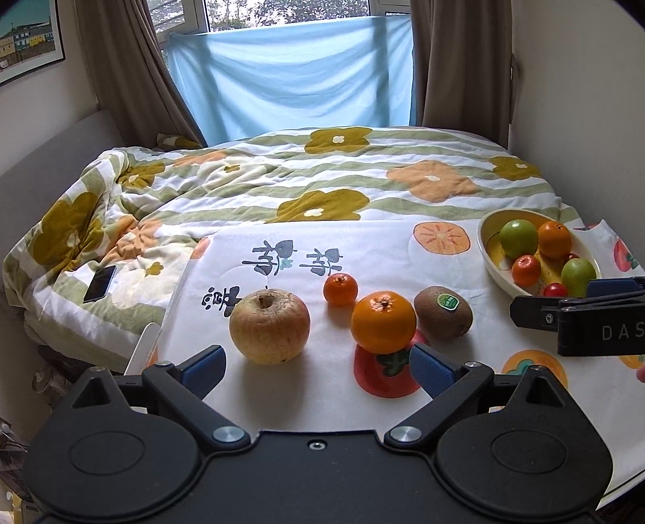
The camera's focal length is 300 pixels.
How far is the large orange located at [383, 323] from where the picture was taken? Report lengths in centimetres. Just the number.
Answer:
25.5
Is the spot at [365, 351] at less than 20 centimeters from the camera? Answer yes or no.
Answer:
No
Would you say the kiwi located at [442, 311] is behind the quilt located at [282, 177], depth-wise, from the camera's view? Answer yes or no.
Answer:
No
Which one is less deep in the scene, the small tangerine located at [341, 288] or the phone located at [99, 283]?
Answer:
small tangerine
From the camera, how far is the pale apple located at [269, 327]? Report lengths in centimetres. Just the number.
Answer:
24.3
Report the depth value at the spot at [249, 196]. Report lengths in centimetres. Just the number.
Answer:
92.8
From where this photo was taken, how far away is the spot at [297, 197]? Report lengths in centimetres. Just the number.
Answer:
89.2
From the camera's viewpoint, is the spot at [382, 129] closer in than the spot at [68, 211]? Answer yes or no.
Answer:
No
